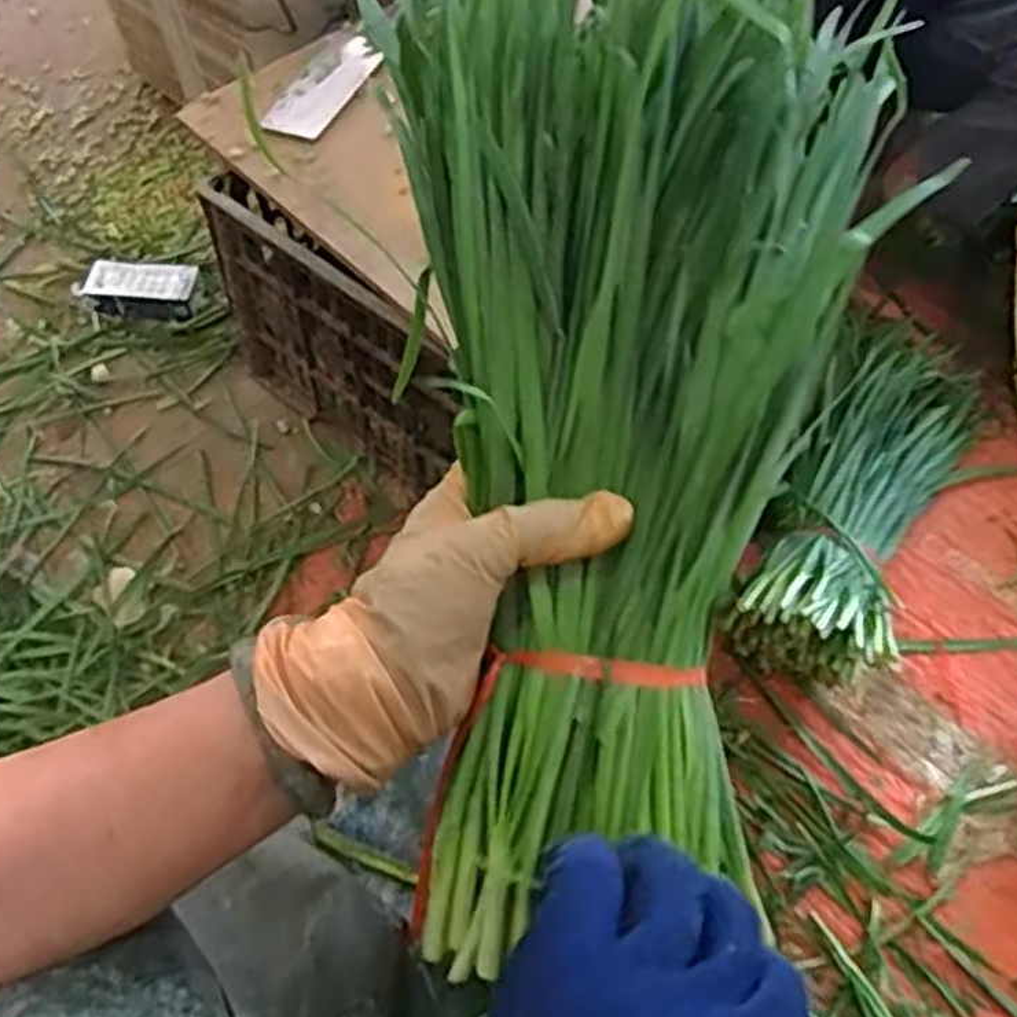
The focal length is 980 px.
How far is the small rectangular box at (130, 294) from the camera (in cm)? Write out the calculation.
Opposite edges: (78, 287), (194, 295)
True size ~ 14.1 cm
Size in pixels = sqrt((194 - 78)**2 + (295 - 287)**2) = 116 px
Depth = focal length * true size / size in pixels = 980 * 14.1 / 116 = 119.1 cm
